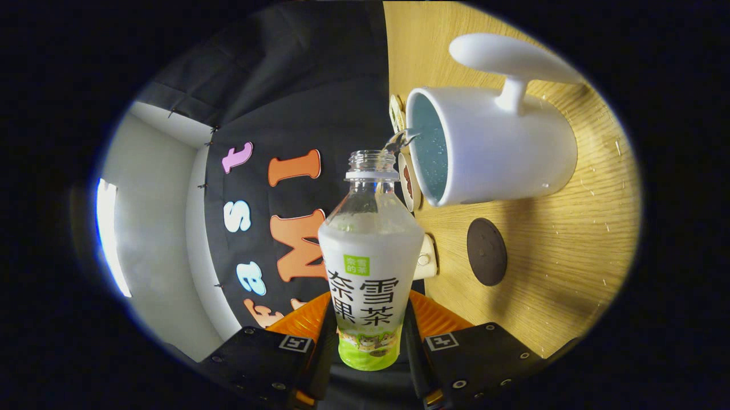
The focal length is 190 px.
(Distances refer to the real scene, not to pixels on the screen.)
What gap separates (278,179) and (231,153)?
21.82 inches

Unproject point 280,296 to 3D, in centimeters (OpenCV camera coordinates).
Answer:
(-46.9, 50.9, 80.3)

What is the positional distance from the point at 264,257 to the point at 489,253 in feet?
3.108

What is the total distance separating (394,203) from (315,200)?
74.3cm

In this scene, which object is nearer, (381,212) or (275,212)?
(381,212)

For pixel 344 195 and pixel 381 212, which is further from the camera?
pixel 344 195

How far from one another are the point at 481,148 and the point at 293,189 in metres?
0.854

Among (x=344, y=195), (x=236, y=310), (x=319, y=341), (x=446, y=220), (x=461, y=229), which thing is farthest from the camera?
(x=236, y=310)

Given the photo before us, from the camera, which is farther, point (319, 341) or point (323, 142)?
point (323, 142)

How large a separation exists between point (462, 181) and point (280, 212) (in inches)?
34.38

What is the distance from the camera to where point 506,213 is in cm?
18.0

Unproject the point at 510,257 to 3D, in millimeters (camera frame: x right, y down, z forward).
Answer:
(172, 63, 175)

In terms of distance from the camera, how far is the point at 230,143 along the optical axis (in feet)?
3.140

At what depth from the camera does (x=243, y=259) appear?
0.853m

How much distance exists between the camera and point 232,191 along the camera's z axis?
897 millimetres

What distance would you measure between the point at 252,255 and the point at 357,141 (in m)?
0.861

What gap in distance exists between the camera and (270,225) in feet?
2.691

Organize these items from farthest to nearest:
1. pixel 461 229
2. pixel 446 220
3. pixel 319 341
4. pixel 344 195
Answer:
1. pixel 344 195
2. pixel 446 220
3. pixel 461 229
4. pixel 319 341

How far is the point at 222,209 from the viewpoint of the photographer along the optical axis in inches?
35.90

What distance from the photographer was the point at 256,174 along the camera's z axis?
0.867 meters

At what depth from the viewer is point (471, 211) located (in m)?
0.266

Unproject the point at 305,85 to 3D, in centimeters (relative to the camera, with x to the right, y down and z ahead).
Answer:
(-42.0, -94.5, 88.8)

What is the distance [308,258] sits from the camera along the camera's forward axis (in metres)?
0.776
